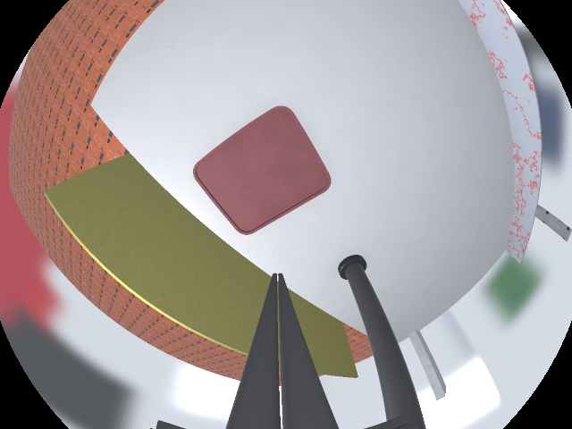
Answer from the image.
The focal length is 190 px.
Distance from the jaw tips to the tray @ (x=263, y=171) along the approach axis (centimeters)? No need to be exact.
~29 cm

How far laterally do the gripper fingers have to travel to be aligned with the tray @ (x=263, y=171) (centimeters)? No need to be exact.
left by 3 cm

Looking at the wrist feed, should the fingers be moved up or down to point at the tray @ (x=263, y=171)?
up

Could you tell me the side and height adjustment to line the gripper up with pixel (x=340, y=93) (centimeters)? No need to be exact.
right by 14 cm, up by 21 cm

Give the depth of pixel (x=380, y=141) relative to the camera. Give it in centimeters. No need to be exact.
~38 cm

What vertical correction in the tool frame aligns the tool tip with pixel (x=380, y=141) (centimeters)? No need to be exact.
up by 11 cm

